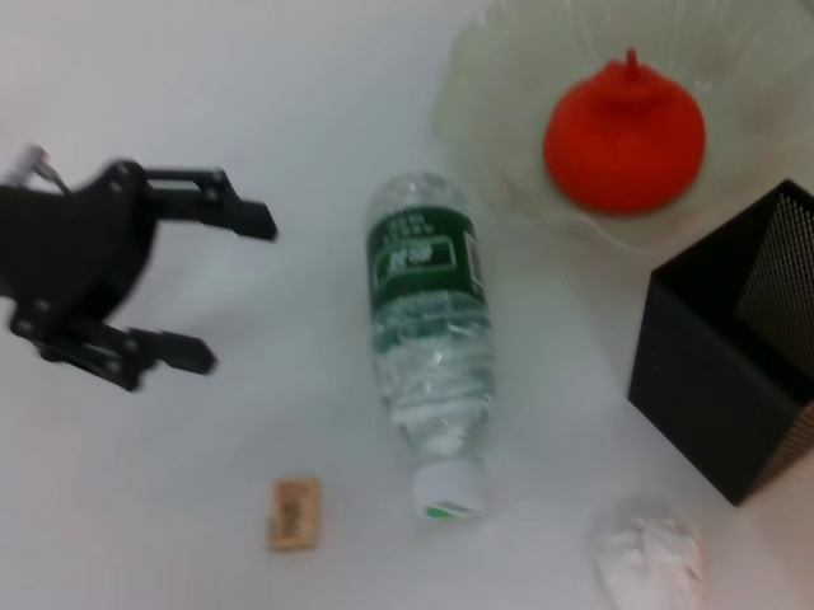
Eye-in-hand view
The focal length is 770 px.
Query: Find the true width of the eraser. Answer in centimetres.
Result: 2.5
Query: the eraser or the pen holder nearer to camera
Result: pen holder
Query: Could you tell me whether the bottle would fit into a gap 10 centimeters wide? True or false?
Result: true
